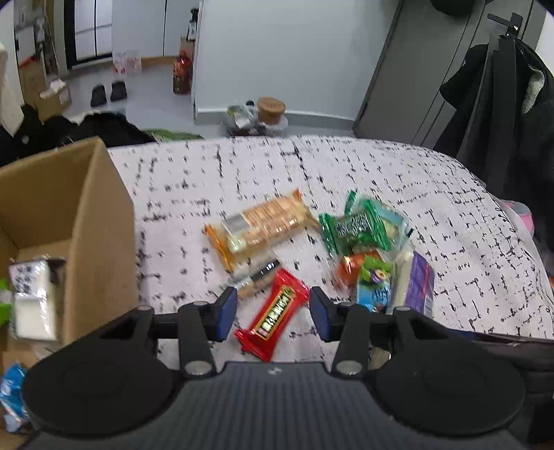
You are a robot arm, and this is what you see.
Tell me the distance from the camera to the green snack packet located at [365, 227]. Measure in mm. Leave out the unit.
218
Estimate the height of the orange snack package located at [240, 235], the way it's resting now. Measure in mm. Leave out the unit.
21
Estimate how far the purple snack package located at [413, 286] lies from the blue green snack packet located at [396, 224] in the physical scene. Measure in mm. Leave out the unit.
84
